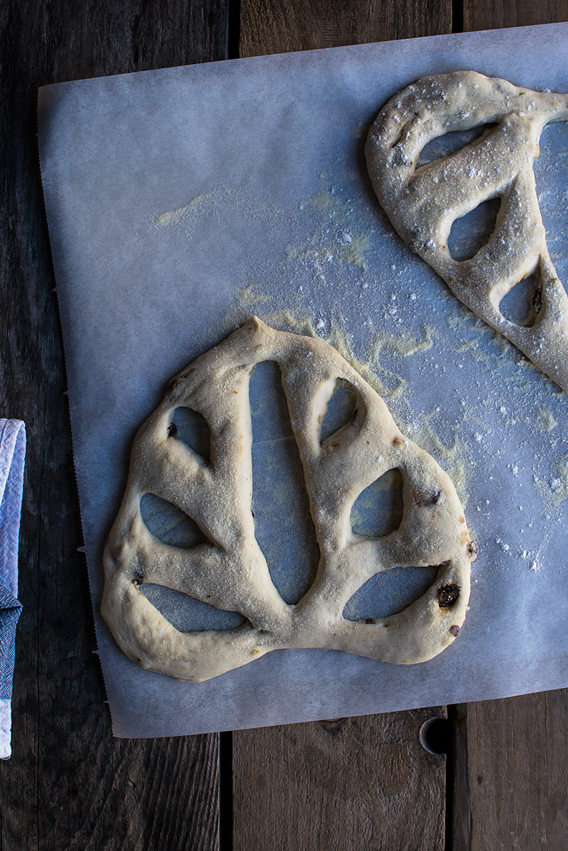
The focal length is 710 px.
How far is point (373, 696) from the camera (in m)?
0.400
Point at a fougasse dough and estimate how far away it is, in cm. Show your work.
Position in the image: (235, 522)
Endpoints: (123, 506), (470, 540)
Apparent size = √((470 − 123)² + (540 − 506)²) = 349 px
Real size ≈ 19.0 cm
Distance = focal length × real size ÷ apparent size = 710 × 19.0 ÷ 349 = 38.7 cm
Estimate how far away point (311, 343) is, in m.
0.393
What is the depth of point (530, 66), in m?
0.402
